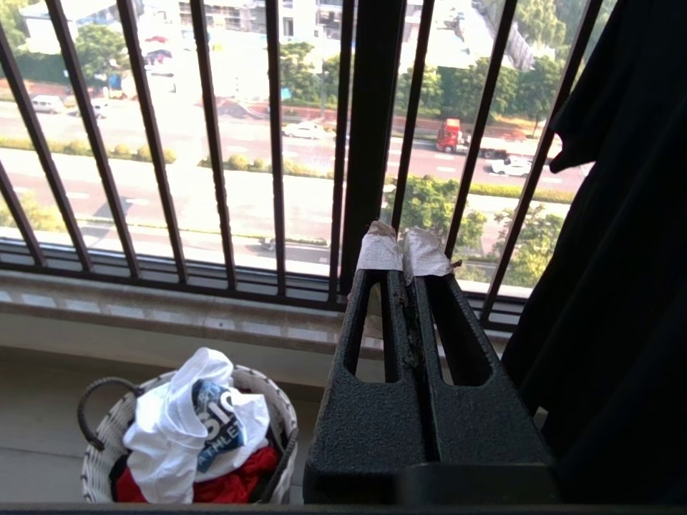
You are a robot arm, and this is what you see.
Query: Using depth, how far is the garment @ <165, 430> from the red cloth @ <230, 486>? Measure in inches. No need to be exact.
Result: 6
Query: Would you say the garment @ <165, 430> sits under 10 inches away from the camera? (Y/N)
Result: N
Query: Find the distance between the surface at <16, 473> and the camera. Measure in inches. No need to be exact.
Result: 45
Query: Give an estimate of the distance between the surface at <16, 473> and the surface at <291, 170>. Measure in inches. No need to be exact.
Result: 39
Query: What distance separates the surface at <233, 23> from the camera? Measure in inches. No need to be exact.
Result: 32
Query: Between the surface at <620, 254> and the surface at <320, 109>, what's the distance? Measure in inches. No need to be exact.
Result: 24
